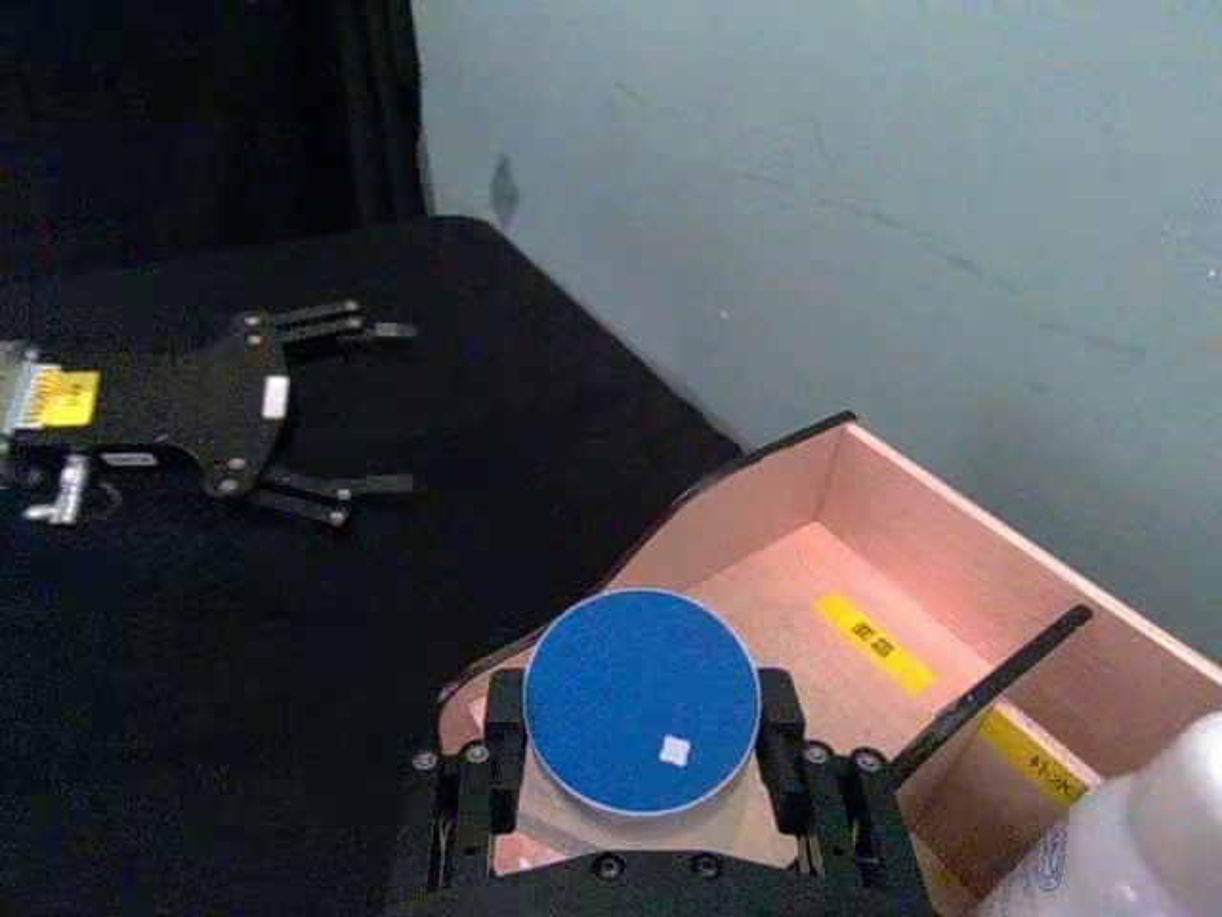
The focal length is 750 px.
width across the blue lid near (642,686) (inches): 1.8
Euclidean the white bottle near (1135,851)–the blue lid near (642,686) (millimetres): 103
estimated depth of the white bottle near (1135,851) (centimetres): 14.8
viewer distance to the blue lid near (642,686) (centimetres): 14.9
